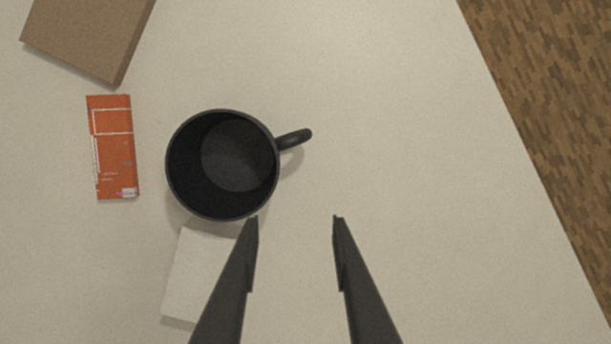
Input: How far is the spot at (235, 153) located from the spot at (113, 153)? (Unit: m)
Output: 0.108 m
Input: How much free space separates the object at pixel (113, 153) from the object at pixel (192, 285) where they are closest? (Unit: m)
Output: 0.054 m
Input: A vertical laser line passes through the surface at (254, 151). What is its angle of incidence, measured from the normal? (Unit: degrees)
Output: 0°
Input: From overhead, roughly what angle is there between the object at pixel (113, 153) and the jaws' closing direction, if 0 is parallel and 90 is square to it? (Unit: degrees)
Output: 88°
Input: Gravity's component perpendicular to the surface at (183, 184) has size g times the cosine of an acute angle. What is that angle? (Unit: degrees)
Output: 89°
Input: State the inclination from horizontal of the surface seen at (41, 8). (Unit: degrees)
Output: 0°
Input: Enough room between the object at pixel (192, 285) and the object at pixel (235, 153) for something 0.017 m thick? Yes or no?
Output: yes
